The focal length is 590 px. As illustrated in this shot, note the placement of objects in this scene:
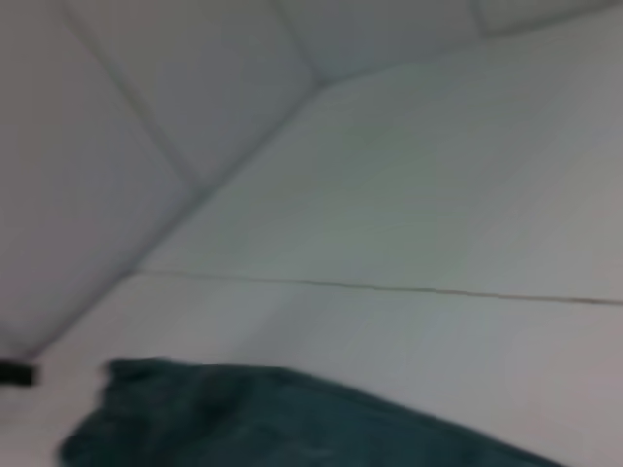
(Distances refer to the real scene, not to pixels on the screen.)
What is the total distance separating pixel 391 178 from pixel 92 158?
1.535ft

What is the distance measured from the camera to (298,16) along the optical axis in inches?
41.79

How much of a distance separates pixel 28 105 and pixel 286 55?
49.4 centimetres

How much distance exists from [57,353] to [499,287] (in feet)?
1.93

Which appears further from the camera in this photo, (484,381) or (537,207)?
(537,207)

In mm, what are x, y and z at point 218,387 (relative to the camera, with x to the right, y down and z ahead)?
(-87, 133, 516)

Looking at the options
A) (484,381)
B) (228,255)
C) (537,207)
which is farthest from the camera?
(228,255)

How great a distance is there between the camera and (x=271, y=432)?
0.44 meters

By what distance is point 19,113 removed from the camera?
2.669 feet

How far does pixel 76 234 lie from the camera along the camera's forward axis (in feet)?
2.86

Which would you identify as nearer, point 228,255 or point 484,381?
point 484,381

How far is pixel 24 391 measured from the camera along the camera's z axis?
28.64 inches

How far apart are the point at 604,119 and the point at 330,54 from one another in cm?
62.7

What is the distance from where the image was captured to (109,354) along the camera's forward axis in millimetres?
700

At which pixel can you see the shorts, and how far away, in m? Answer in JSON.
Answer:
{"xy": [274, 419], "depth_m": 0.451}

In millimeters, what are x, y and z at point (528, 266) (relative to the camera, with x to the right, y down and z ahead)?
(162, 24, 456)

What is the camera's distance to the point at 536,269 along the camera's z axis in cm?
44.7

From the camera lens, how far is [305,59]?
1.14 meters
